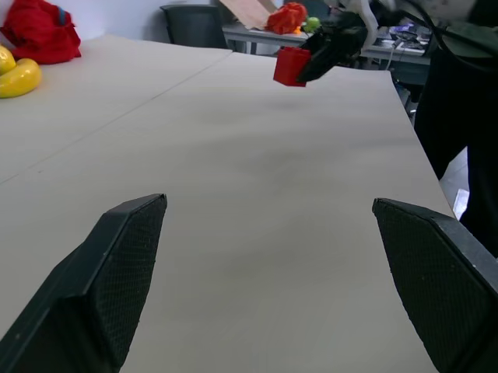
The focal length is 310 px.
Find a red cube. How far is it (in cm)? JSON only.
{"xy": [291, 64], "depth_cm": 36.1}
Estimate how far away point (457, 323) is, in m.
0.063
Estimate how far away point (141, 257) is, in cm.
7.9
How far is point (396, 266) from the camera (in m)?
0.089
